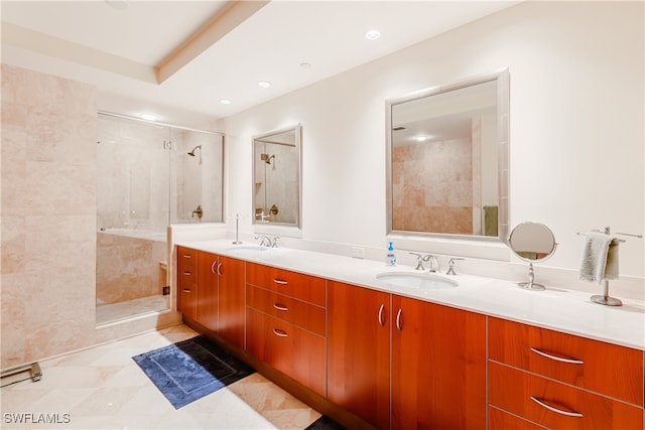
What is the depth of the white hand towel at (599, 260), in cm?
129.5
